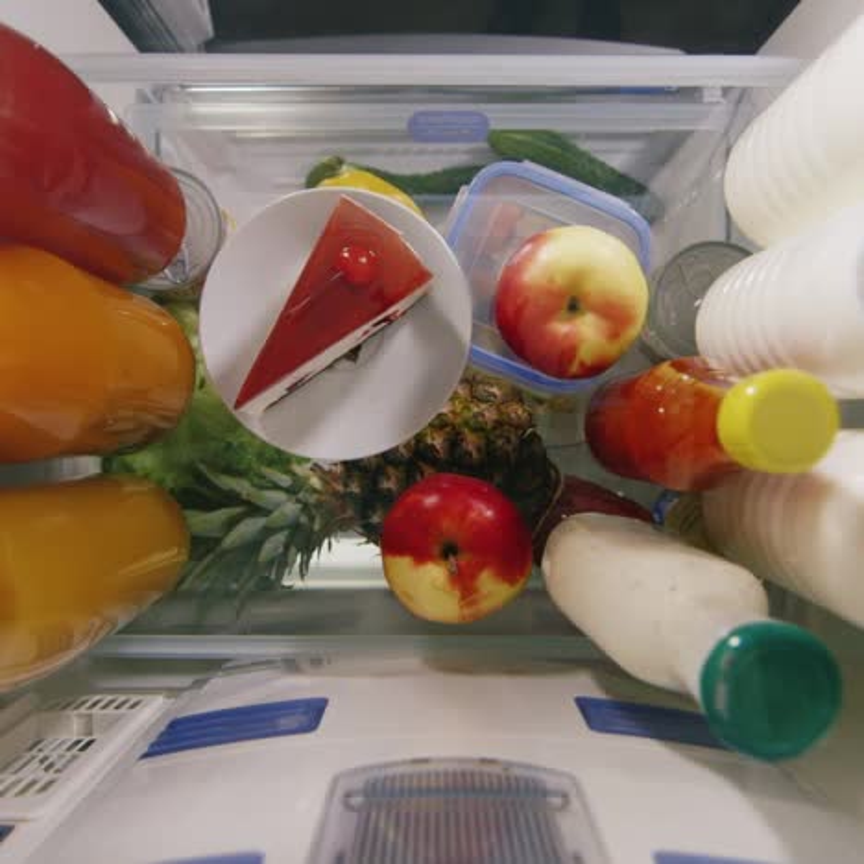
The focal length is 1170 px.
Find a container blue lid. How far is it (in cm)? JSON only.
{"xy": [573, 194], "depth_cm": 71.1}
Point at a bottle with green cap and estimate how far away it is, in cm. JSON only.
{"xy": [695, 632], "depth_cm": 49.2}
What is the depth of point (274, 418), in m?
0.616
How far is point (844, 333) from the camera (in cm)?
53.1
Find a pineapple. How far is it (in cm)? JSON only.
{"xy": [316, 499], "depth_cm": 70.0}
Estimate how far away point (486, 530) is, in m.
0.612
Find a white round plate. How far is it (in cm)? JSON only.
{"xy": [344, 386], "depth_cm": 62.0}
